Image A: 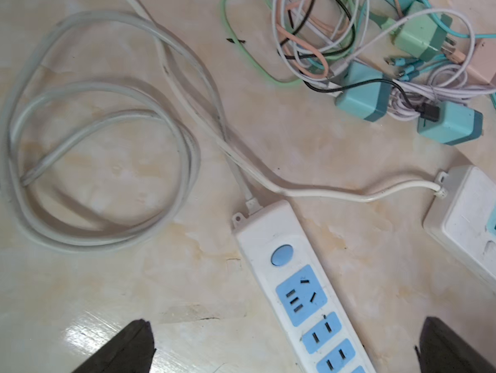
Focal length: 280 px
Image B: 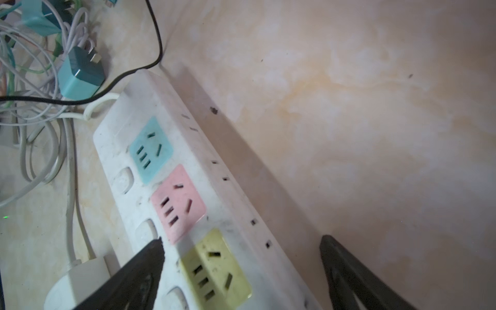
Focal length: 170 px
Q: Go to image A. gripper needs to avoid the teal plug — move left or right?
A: Left
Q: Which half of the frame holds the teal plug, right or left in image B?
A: Left
